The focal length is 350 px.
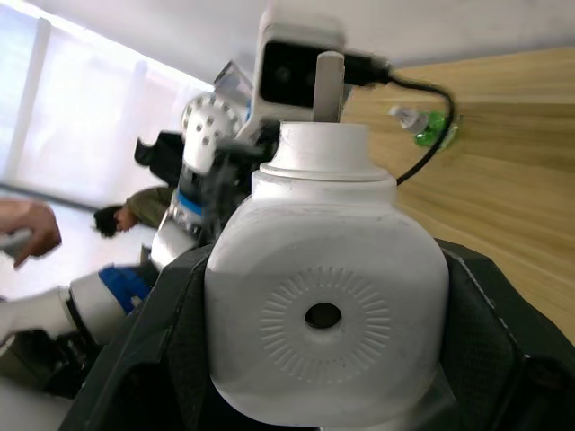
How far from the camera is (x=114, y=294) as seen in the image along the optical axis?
32.3 centimetres

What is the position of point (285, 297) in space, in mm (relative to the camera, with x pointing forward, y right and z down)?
(78, -1, 19)

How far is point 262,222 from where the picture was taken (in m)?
0.08

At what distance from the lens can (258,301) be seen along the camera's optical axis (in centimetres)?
7.7

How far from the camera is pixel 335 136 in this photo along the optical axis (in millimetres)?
80

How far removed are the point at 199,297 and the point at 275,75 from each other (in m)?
0.15

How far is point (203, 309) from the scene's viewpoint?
3.22 inches

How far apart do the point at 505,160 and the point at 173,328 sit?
399mm

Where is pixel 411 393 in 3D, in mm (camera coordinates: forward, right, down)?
(82, 29, 43)

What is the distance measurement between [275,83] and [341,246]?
0.15 metres

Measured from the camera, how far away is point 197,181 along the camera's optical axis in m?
0.33

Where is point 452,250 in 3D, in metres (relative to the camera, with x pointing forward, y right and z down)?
(0.087, 0.040, 0.009)

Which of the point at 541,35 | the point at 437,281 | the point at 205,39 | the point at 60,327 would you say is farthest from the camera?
the point at 205,39

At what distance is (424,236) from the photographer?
80 mm

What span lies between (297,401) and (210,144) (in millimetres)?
254

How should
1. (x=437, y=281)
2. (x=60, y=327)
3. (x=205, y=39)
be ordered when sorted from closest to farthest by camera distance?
(x=437, y=281) → (x=60, y=327) → (x=205, y=39)

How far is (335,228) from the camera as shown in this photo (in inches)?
2.95

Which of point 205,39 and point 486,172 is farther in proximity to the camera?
point 205,39

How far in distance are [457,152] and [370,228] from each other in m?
0.40

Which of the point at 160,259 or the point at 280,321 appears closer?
the point at 280,321

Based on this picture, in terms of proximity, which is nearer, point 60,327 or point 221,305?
point 221,305

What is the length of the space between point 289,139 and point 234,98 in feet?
0.80

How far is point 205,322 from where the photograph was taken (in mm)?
82
